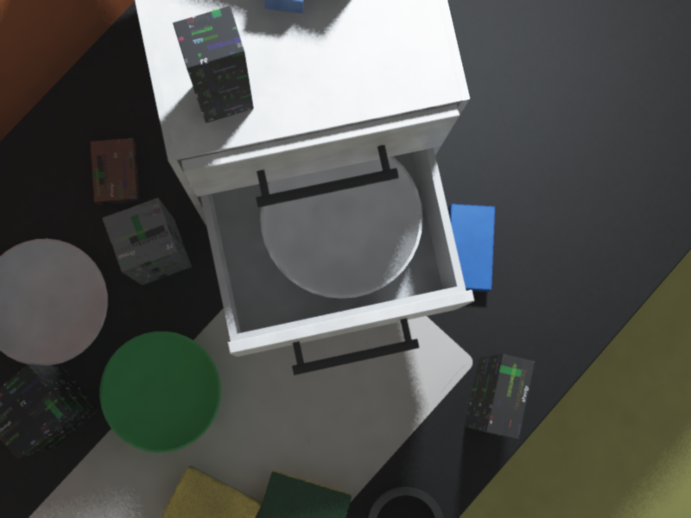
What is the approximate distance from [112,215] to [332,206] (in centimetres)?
25.4

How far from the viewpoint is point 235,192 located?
55.42 inches

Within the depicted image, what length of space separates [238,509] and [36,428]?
0.294 meters

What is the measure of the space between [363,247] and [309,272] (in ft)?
0.238

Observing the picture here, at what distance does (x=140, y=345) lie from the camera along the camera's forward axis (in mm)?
1526

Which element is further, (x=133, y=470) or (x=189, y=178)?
(x=133, y=470)

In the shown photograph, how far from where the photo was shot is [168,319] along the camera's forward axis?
1.556 metres

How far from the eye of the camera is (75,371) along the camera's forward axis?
5.068 feet

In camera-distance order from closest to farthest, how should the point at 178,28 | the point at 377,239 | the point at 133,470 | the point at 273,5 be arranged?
the point at 178,28 → the point at 273,5 → the point at 377,239 → the point at 133,470

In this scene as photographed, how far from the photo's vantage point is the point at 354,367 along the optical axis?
1558mm

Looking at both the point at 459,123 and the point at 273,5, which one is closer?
the point at 273,5

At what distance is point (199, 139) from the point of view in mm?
1097

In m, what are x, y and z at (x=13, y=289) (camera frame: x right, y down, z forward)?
(-0.429, 0.040, 1.547)

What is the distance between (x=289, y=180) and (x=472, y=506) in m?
1.166

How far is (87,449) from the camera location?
1535 millimetres

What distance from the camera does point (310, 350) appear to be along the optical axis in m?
1.558

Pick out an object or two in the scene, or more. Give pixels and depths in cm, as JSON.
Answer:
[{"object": "box", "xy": [215, 63], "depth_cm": 91.8}]

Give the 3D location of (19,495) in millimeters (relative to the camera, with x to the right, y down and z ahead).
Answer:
(-415, 302, 1526)
